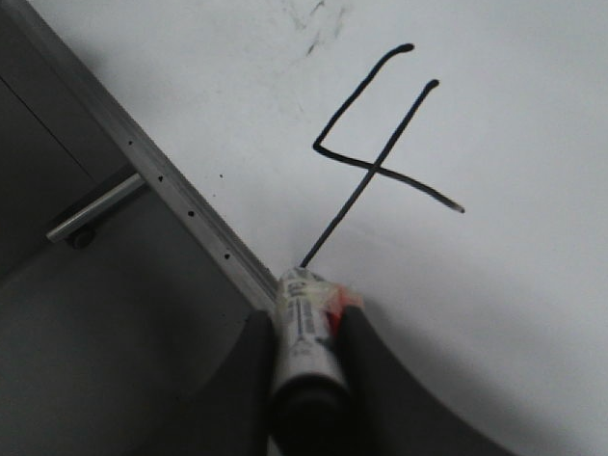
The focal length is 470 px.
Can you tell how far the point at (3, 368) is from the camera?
1211 mm
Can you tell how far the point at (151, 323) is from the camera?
1184 mm
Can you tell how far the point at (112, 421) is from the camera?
1117 mm
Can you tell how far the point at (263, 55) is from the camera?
204 mm
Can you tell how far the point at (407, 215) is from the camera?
171 mm
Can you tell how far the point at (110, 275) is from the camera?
1252 mm
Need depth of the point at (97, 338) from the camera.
1192 mm
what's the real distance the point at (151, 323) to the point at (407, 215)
1121 mm
